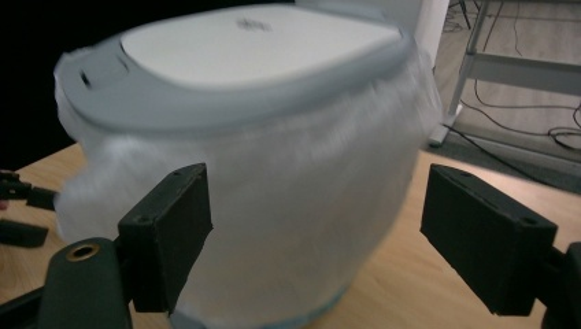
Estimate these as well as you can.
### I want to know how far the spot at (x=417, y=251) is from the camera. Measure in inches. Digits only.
13.7

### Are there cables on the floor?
Yes, dark ones in the background.

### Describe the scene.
A rounded appliance-like object with a grey and white top sits on a light wooden table, its sides covered in whitish, translucent wrapping. Two dark gripper fingers reach in from the left and right. In the background, a metal frame stands on the floor with loose black cables around it.

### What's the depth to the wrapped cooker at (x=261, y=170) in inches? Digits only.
4.8

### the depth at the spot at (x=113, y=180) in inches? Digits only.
4.6

